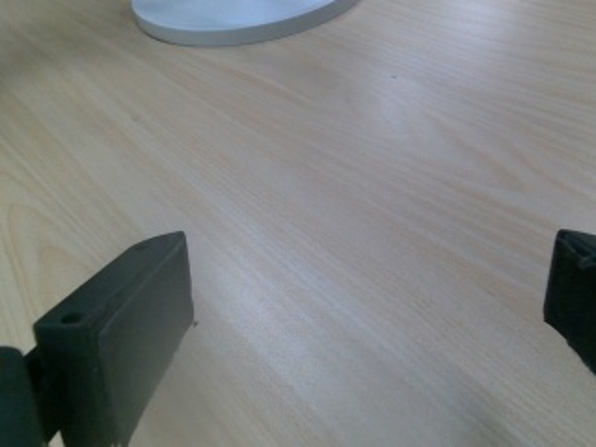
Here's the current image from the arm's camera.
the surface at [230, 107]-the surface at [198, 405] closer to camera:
the surface at [198, 405]
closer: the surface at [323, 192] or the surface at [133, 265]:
the surface at [133, 265]
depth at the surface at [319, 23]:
303 millimeters
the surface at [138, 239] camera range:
190 millimeters
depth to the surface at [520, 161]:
184 millimeters
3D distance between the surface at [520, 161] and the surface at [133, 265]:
176 millimeters
